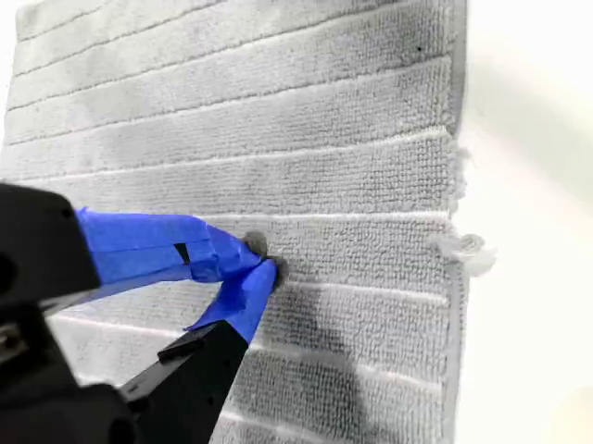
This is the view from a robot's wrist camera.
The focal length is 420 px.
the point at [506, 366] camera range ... 0.12m
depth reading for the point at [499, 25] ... 0.13m
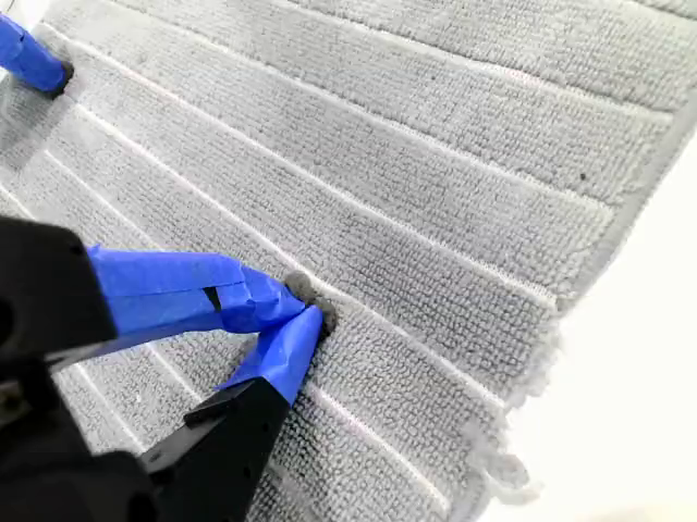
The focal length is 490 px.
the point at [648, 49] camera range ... 0.12m
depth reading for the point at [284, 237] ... 0.16m
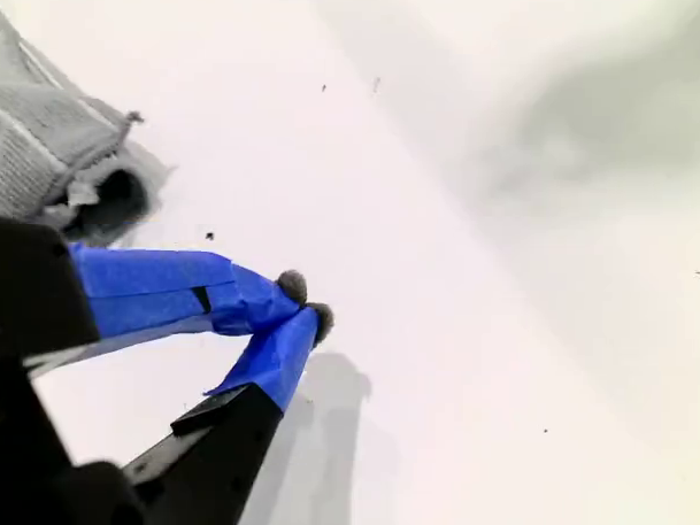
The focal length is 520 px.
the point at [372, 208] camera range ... 0.19m
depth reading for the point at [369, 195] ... 0.19m
